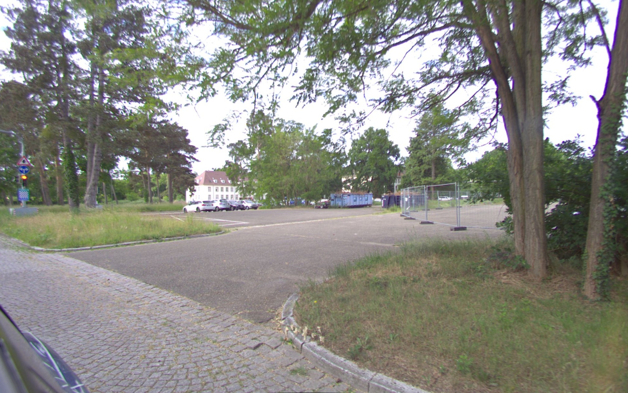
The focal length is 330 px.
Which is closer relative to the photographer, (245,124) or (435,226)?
(245,124)

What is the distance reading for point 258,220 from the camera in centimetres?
2324

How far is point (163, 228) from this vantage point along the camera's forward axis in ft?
46.1

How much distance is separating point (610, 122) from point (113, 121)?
30.3 metres

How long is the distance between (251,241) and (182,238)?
3467 mm

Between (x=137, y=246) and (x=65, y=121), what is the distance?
21024 mm

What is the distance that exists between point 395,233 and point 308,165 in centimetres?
2566

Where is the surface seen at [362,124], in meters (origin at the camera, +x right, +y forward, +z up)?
(0.91, 5.50, 1.15)

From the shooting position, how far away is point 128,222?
14164 millimetres

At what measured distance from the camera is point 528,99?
4.65 metres

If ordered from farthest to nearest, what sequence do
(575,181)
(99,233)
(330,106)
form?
(99,233)
(575,181)
(330,106)

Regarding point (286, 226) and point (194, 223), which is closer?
point (194, 223)

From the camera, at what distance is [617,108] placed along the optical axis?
381 cm

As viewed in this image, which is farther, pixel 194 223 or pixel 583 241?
pixel 194 223

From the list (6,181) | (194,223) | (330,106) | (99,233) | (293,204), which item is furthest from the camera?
(6,181)

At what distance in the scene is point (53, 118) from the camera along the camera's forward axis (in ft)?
81.2

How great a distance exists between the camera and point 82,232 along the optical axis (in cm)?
1365

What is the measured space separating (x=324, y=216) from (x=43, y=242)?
18.7 metres

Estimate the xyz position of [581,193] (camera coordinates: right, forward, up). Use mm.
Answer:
(4693, 5615, 35)

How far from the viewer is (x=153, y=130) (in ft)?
93.3

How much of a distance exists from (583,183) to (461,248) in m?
2.36

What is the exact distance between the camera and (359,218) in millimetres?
24532

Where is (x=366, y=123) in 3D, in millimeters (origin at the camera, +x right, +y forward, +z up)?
(959, 5434, 1159)
